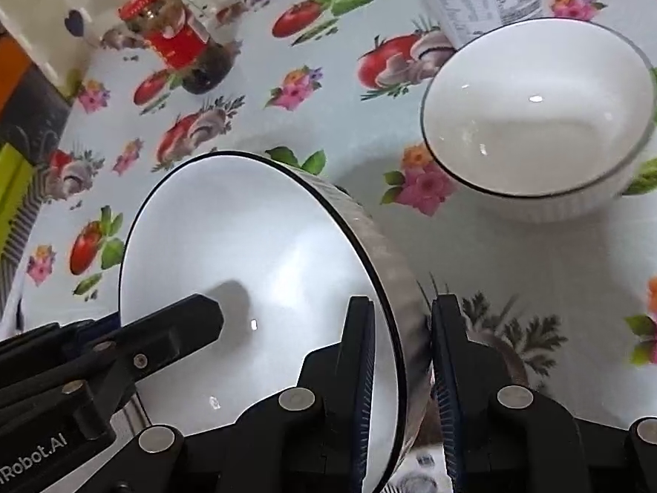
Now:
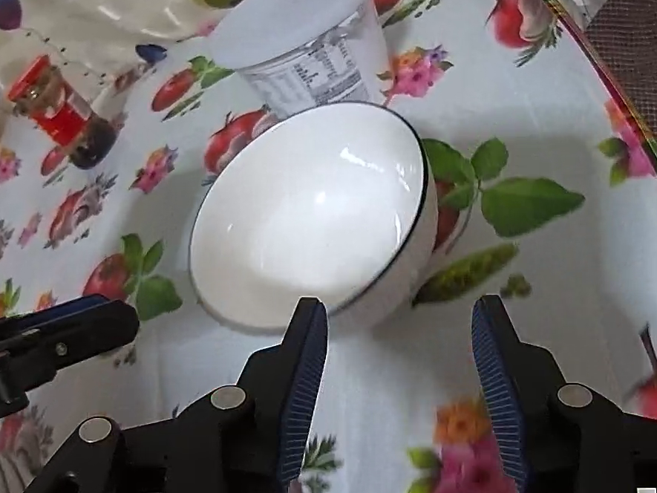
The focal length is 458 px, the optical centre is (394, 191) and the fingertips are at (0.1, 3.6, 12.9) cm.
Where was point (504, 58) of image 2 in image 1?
[653, 3]
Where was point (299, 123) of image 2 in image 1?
[517, 33]
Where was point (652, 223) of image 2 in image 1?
out of view
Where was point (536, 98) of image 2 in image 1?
out of view
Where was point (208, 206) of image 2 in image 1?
[436, 100]
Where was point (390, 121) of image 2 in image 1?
[610, 36]
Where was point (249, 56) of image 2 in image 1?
out of view
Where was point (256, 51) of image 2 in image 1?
out of view
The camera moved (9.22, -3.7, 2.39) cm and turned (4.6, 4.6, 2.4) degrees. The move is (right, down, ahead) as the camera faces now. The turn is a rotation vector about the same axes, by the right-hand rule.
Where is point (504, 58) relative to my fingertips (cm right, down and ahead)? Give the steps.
Match in image 1: (653, 3)
Lens distortion: too large to triangulate
Estimated depth ≈ 27.9 cm
Right of the camera ≈ 7.0 cm
Down from the camera ≈ -8.5 cm
From the fingertips = (right, down, depth) − fingertips = (7.0, -8.5, 27.9) − (0.1, 3.6, 12.9) = (6.9, -12.1, 15.0) cm
Between the fingers? no
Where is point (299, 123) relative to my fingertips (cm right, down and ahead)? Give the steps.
Match in image 1: (517, 33)
Lens distortion: large, but it mostly cancels out here
Without the rotation = (517, 33) rotated by (-4.6, -4.6, -2.4) degrees = (470, 71)
Parallax in x = 470 − 299 = 171 px
Pixels from centre = 470 − 394 = 76 px
Depth = (focal length × move right − pixels from centre × move ahead) / parallax = (458 × 9.22 − 76 × 2.39) / 171 = (4222.76 − 181.64) / 171 = 4041.12 / 171 = 23.6 cm
Right of the camera = (x − centre x) × depth / focal length = (299 − 394) × 23.6 / 458 = -4.9 cm
Down from the camera = (y − centre y) × depth / focal length = (123 − 191) × 23.6 / 458 = -3.5 cm
From the fingertips = (right, down, depth) − fingertips = (-4.9, -3.5, 23.6) − (0.1, 3.6, 12.9) = (-5.0, -7.1, 10.7) cm
Between the fingers? no
